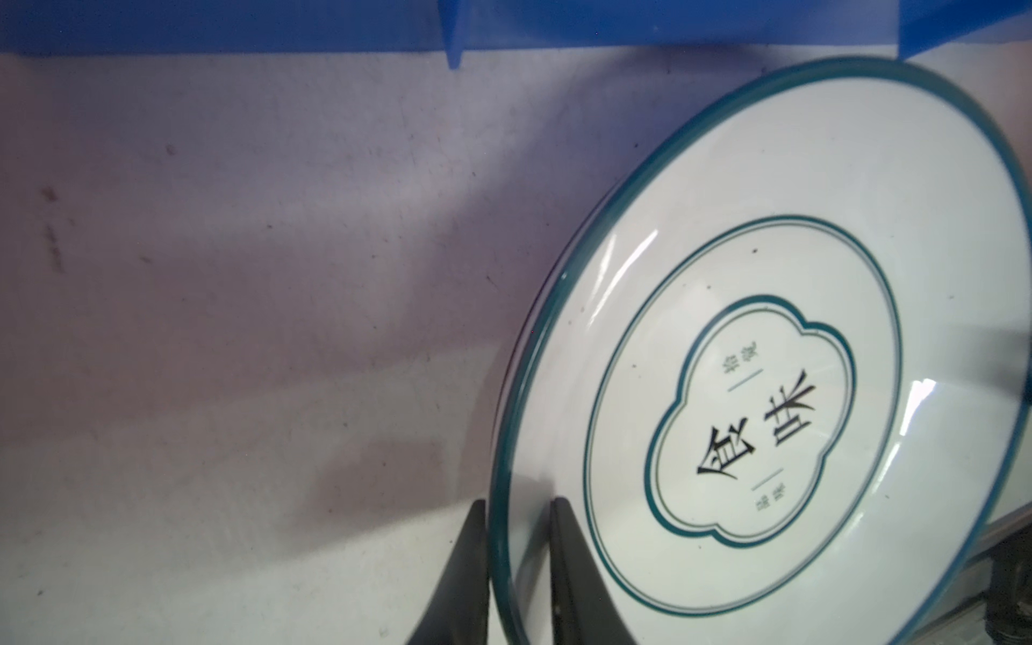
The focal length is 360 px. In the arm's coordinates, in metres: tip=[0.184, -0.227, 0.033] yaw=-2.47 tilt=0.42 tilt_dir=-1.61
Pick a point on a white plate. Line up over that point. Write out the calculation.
White plate: at (768, 379)
Where the gripper would land: (514, 525)
Offset right in the image ≈ 0.089 m
Offset up in the image ≈ 0.027 m
Image right, in the arm's axes = (cos(yaw), sin(yaw)) = (cos(-2.47), sin(-2.47)) = (-0.783, -0.622)
Image up, in the arm's axes = (-sin(yaw), cos(yaw)) = (0.622, -0.783)
Move = offset right × image right + offset up × image up = 0.089 × (-0.783, -0.622) + 0.027 × (0.622, -0.783) = (-0.053, -0.076) m
New position = tip + move = (0.184, -0.227) + (-0.053, -0.076) = (0.131, -0.303) m
Distance to move = √((-0.053)² + (-0.076)²) = 0.093 m
Lined up to begin with (within 0.02 m)? 0.093 ≥ 0.02, so no
